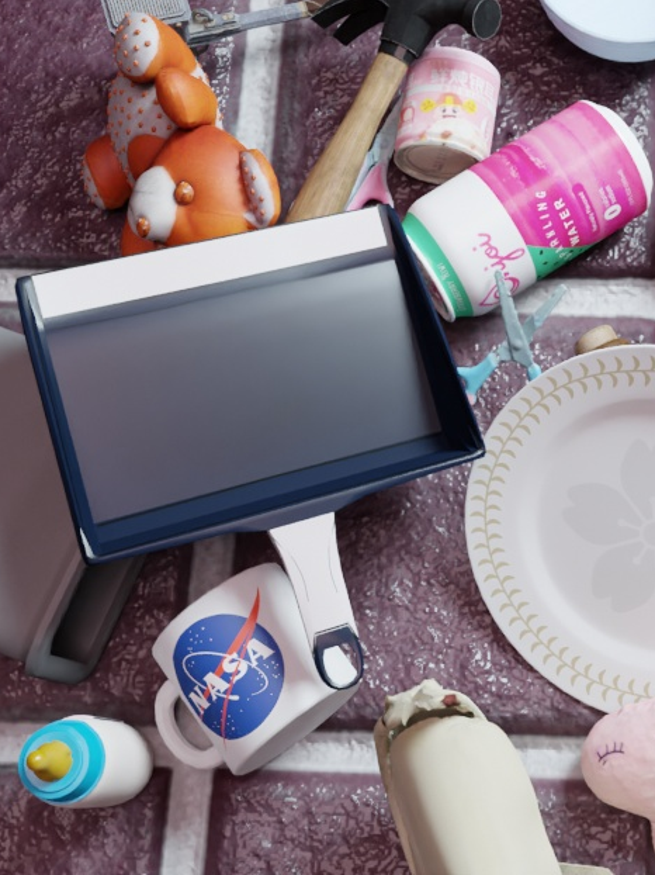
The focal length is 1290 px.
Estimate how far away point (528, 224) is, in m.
0.827
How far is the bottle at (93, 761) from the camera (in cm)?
74.0
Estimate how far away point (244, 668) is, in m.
0.739
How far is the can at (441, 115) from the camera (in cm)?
90.5
